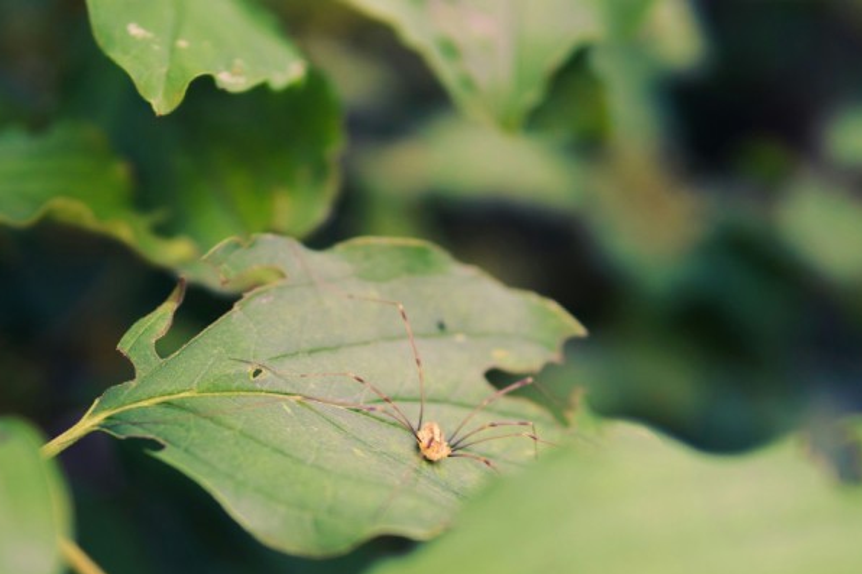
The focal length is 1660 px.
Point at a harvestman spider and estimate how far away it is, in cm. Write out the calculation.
Position in the image: (423, 430)
Edges: (240, 360), (535, 450)
Span in pixels = sqrt((535 - 240)^2 + (450 - 360)^2) = 308 px
Actual span ≈ 4.1 cm
Depth = focal length * actual span / span in pixels = 1660 * 4.1 / 308 = 22.1 cm
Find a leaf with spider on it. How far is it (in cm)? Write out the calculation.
Position in the image: (342, 389)
Edges: (51, 446), (580, 333)
Span in pixels = sqrt((580 - 51)^2 + (446 - 333)^2) = 541 px
Actual span ≈ 7.1 cm
Depth = focal length * actual span / span in pixels = 1660 * 7.1 / 541 = 21.8 cm
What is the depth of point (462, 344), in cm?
23.0
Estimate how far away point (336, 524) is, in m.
0.190
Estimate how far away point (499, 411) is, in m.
0.227
